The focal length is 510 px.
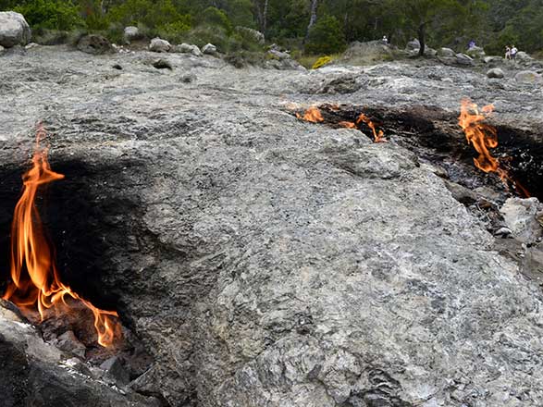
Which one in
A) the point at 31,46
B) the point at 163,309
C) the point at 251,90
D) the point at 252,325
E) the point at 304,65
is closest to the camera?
the point at 252,325

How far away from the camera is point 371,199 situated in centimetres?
374

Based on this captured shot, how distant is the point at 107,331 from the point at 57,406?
120 cm

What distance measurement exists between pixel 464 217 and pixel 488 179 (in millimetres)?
2107

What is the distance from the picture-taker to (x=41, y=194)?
163 inches

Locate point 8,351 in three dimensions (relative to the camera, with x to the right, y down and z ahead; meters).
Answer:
(-1.41, 0.79, 2.68)

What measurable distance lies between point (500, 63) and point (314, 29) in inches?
339

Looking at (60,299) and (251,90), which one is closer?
(60,299)

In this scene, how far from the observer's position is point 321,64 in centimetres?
1794

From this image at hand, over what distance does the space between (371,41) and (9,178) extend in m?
22.8

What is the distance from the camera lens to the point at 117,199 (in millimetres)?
4049

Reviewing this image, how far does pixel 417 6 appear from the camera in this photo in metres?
19.7

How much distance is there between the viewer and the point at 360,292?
9.55 ft

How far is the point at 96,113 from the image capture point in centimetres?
529

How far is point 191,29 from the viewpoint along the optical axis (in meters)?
17.1

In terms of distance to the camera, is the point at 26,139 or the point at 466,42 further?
the point at 466,42

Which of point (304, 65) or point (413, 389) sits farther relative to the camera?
point (304, 65)

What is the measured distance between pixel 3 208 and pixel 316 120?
3.53 meters

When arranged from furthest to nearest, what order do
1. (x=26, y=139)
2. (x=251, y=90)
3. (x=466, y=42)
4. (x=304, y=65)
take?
(x=466, y=42)
(x=304, y=65)
(x=251, y=90)
(x=26, y=139)

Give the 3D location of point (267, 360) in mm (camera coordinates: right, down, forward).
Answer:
(-21, 826, 2704)

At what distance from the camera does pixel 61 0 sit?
62.2ft

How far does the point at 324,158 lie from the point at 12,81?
570 centimetres

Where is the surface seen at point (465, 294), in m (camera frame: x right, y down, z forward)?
(1.07, 0.51, 2.91)
